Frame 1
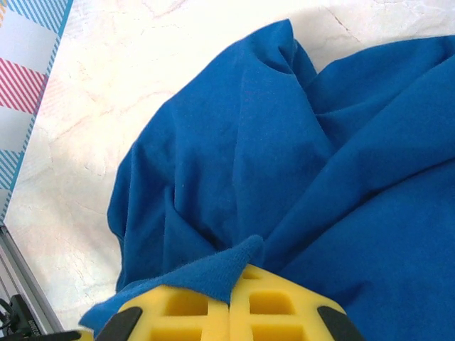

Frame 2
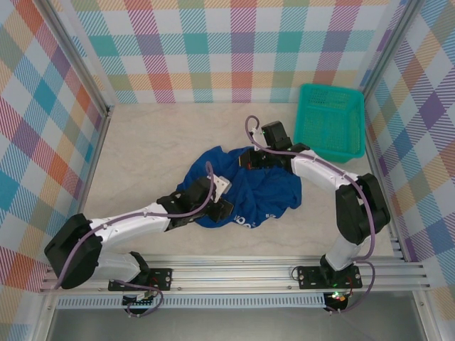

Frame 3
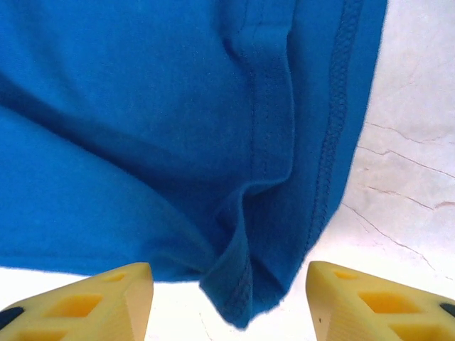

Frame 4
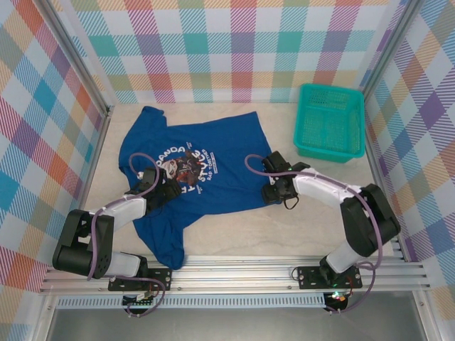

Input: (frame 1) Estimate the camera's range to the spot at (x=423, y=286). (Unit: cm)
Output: 15.0 cm.
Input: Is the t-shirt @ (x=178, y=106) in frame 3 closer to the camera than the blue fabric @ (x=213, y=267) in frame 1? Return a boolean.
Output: False
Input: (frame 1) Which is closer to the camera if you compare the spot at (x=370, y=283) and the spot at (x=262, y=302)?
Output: The spot at (x=262, y=302).
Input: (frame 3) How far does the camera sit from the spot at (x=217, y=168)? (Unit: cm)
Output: 11.9 cm.
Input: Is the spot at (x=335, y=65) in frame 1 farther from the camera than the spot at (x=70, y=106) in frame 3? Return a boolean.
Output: True
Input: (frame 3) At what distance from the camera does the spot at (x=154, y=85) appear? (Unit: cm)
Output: 11.1 cm.
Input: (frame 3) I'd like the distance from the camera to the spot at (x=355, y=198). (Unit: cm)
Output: 12.2 cm.
